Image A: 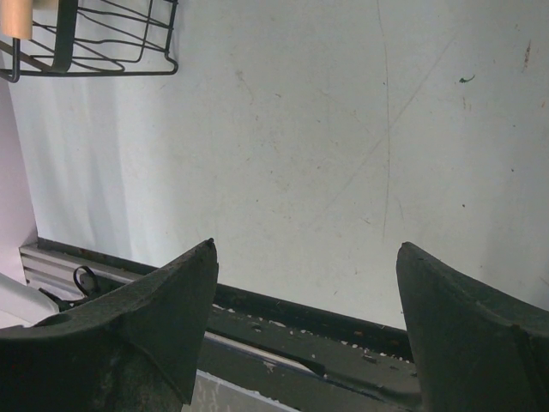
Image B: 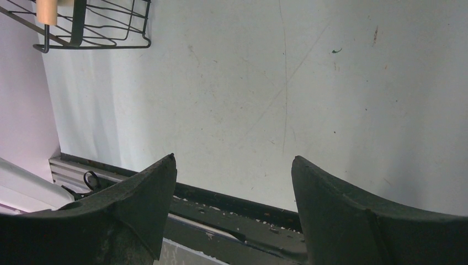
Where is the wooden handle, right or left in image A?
Left.
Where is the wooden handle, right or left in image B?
Left.
